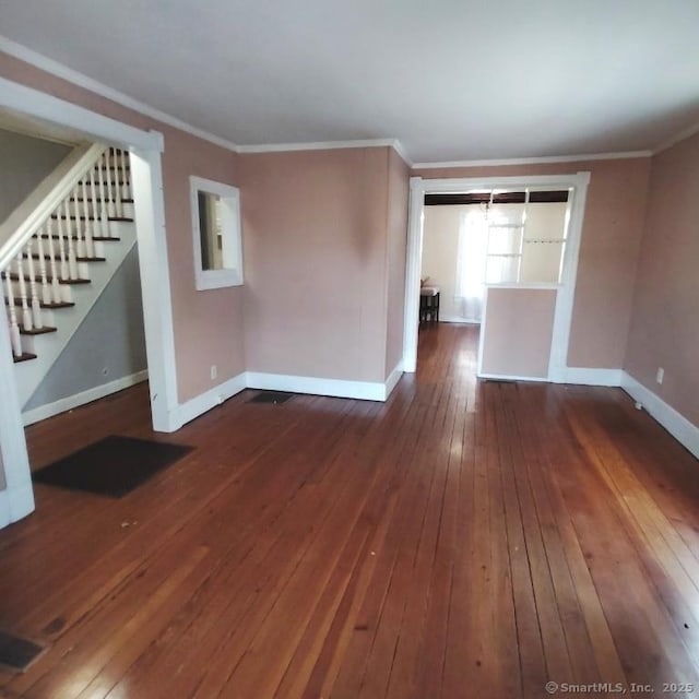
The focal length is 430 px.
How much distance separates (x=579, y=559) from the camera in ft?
6.60

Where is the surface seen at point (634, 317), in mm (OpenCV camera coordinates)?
(2892, -327, 4328)

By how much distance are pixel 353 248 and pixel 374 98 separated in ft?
4.54

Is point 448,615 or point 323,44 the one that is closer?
point 448,615

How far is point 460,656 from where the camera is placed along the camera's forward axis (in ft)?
4.97

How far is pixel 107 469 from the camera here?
278 centimetres

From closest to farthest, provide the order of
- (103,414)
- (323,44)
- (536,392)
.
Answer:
(323,44), (103,414), (536,392)

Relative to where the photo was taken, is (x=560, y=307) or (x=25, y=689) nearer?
(x=25, y=689)

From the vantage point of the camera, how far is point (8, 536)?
2107 millimetres

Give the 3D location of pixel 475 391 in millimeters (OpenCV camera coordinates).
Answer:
(1323, 441, 4465)

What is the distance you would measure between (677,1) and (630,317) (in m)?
3.37

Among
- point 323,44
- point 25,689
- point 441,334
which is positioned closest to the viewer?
point 25,689

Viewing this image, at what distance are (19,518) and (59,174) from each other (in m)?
3.52

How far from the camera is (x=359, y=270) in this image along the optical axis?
3943 mm

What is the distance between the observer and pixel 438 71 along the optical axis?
7.59 ft

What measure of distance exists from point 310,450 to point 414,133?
8.75ft

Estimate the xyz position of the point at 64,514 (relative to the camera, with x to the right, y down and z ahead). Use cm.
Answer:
(-153, 89, 229)

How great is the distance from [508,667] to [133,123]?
139 inches

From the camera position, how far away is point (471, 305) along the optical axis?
28.5ft

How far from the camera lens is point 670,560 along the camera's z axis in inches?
79.0

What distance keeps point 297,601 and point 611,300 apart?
4.29 metres

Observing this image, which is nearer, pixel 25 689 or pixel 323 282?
pixel 25 689

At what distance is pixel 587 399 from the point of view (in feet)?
13.9
